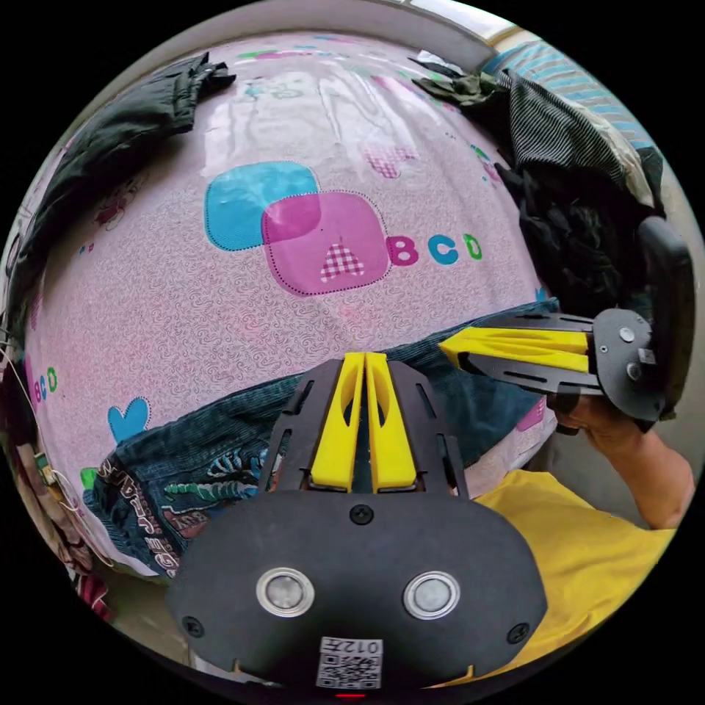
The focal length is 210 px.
(1) Distance of point [302, 463] from the lens?
Solution: 0.065 metres
(2) what is the distance from camera to point [360, 228] minus the distance to point [222, 460]
Solution: 0.060 metres
(3) Give the depth of point [273, 380] relative to the camera.
Solution: 0.187 metres
(4) Please report the distance between the lens and point [432, 505].
Solution: 0.048 metres
(5) Hey, which is nearer the camera, point [427, 428] or point [214, 230]?
Solution: point [427, 428]
